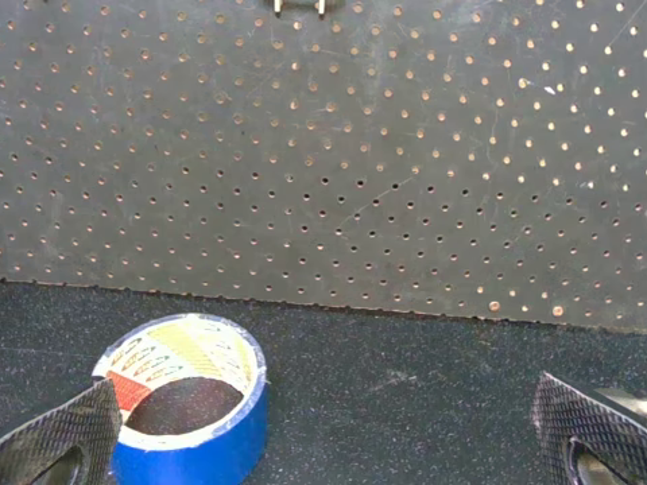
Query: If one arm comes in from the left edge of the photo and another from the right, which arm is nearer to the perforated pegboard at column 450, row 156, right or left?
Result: right
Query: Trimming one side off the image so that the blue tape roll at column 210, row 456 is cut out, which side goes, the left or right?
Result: left
